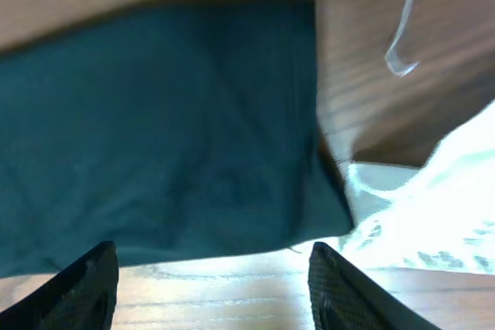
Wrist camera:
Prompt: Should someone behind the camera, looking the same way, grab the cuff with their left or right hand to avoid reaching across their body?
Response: Left

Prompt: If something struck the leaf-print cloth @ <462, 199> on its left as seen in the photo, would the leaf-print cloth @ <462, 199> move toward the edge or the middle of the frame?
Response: The edge

